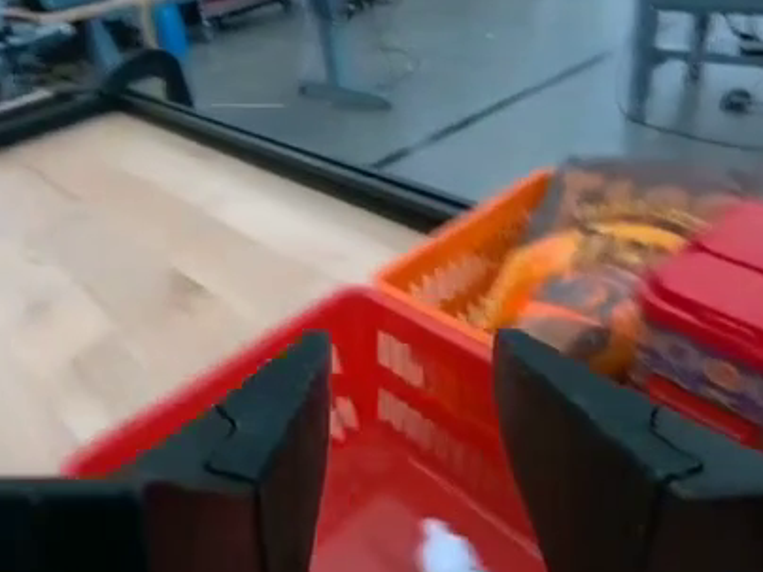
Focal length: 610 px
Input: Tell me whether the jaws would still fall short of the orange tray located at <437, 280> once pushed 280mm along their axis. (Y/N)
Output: N.
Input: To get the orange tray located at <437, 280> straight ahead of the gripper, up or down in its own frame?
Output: down
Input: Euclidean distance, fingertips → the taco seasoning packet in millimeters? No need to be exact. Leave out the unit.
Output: 168
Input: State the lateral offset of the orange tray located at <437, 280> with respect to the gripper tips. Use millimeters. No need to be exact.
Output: right 23
